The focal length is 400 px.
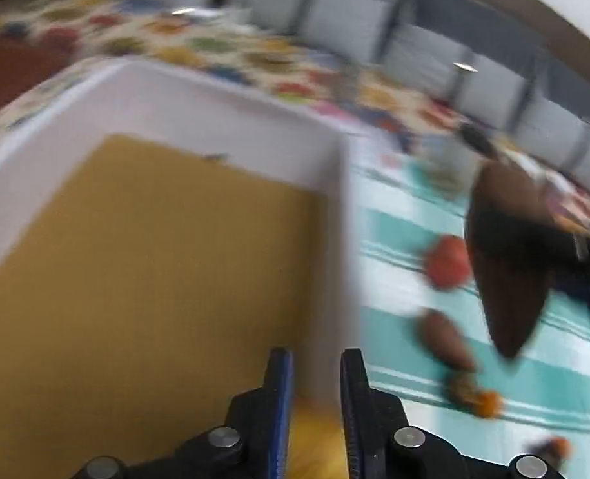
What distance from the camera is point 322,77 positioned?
3.485 ft

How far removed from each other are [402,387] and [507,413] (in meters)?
0.139

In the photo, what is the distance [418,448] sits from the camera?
0.069 meters

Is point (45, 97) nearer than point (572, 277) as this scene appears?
No

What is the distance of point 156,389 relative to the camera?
10.68 inches

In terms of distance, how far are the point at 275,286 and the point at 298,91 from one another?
2.276ft

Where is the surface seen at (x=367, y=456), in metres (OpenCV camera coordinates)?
(0.014, 0.044, 0.072)

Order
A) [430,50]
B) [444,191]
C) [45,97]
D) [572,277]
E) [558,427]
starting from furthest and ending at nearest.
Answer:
[430,50] > [444,191] > [45,97] > [558,427] > [572,277]

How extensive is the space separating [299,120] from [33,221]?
0.310 m

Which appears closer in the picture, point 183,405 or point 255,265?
point 183,405

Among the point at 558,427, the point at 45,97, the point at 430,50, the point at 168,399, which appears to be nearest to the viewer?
the point at 168,399

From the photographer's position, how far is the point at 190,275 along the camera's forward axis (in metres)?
0.358

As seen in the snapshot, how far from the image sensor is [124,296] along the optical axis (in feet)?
1.037

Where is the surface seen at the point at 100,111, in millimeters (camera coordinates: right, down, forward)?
(-228, -151, 411)

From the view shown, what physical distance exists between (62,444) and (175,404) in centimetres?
9.2

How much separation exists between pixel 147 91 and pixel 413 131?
0.766m

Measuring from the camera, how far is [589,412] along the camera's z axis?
39.1 centimetres

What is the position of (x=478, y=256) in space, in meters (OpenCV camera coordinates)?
(0.068, 0.006, 0.136)

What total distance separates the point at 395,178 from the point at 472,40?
3.133 ft

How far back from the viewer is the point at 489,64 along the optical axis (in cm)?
120.6

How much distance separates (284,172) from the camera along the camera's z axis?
1.620 ft

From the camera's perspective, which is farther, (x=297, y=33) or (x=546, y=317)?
(x=297, y=33)

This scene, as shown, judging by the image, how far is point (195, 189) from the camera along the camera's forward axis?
0.440 metres
